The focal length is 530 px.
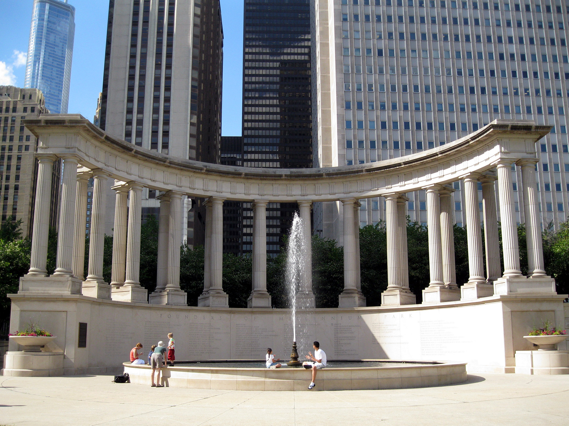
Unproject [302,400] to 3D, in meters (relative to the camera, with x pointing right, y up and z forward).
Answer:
(0.75, -7.78, 21.98)

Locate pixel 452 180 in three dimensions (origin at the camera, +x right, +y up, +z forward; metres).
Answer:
(14.87, 2.89, 47.00)

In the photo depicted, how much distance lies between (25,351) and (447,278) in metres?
34.6

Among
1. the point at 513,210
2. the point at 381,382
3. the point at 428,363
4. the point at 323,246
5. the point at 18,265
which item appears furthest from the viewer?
the point at 323,246

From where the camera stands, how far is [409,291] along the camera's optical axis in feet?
167

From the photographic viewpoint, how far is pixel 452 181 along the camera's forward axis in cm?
4819

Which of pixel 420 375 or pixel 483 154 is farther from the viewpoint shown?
pixel 483 154

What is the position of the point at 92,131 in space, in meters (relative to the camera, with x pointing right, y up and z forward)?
(-15.10, 6.47, 41.75)

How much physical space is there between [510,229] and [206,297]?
27857 mm

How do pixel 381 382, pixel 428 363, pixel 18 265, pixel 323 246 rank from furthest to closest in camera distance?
pixel 323 246, pixel 18 265, pixel 428 363, pixel 381 382

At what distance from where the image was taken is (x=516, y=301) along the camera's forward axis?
38.0 meters

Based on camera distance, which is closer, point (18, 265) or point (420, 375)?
point (420, 375)

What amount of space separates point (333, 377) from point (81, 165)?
94.2 feet

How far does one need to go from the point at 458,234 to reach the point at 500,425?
60.6 meters

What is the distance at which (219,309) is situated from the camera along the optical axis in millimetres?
49344

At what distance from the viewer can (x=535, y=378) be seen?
32.0 meters

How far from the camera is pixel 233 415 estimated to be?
705 inches

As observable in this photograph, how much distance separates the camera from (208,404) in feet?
67.1

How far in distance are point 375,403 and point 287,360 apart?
80.3ft

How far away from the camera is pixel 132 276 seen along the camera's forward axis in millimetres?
46062

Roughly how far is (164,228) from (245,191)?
8.98 metres

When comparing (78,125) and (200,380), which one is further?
(78,125)

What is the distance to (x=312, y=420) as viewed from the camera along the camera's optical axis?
17.0 meters
